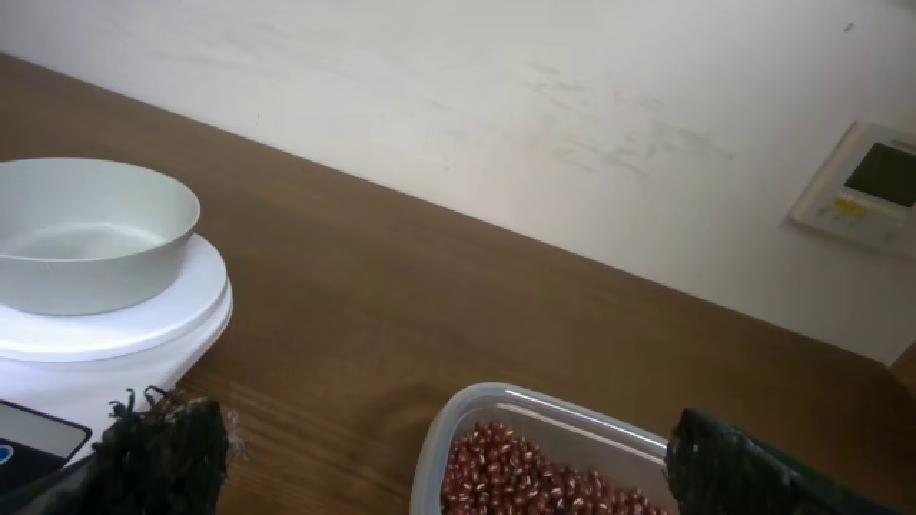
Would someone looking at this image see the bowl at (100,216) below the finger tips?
no
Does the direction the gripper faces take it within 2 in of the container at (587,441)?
no
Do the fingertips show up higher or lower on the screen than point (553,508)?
higher
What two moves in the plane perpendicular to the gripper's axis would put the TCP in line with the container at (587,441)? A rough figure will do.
right by 3 in / down by 5 in
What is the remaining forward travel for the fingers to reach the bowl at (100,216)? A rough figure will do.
9 in
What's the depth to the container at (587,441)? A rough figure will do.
10 in
